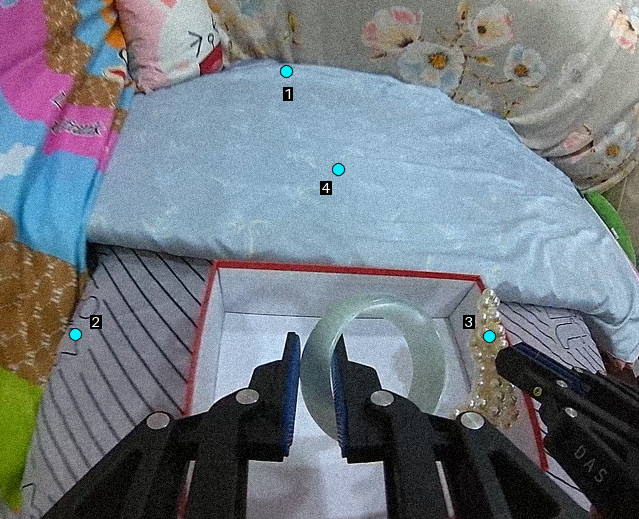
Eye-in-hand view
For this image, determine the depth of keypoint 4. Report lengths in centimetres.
Looks like 38.1 cm.
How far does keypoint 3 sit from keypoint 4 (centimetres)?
About 28.9 cm apart.
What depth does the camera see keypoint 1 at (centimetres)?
Approximately 70.0 cm.
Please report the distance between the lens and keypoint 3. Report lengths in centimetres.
Roughly 16.3 cm.
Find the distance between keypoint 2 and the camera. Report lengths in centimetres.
I'd say 19.2 cm.
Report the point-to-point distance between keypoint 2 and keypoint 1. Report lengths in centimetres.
It comes to 79.1 cm.
